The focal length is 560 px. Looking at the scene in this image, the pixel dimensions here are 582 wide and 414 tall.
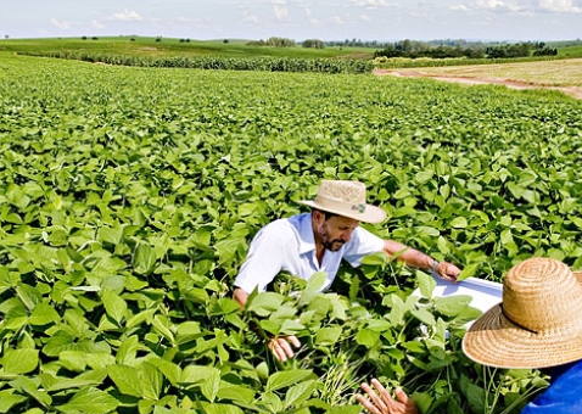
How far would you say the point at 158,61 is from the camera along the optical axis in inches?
2566

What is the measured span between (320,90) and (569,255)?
2003cm

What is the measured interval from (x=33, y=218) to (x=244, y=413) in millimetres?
3045

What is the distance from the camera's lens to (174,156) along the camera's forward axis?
6409mm

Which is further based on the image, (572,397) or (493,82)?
(493,82)

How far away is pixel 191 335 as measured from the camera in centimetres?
207

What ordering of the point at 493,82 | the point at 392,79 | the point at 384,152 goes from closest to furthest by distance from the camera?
the point at 384,152
the point at 392,79
the point at 493,82

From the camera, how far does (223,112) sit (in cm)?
1299

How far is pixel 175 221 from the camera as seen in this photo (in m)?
3.92

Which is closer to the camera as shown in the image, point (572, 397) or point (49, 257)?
point (572, 397)

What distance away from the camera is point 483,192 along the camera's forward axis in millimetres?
4993

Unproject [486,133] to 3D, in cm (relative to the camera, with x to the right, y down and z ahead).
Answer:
(323, -120, 940)

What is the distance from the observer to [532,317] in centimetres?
180

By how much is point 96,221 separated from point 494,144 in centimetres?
616

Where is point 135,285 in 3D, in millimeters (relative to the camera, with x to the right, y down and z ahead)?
(-700, 357, 2536)

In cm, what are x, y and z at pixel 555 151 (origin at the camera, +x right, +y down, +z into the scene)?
(344, -71, 736)

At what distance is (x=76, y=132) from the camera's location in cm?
894

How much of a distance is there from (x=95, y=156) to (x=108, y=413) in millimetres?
5806

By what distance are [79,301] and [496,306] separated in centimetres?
172

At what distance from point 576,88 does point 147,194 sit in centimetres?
4225

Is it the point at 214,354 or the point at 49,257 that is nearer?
the point at 214,354

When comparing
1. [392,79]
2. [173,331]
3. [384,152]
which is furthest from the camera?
[392,79]

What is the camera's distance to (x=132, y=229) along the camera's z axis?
3.22 meters
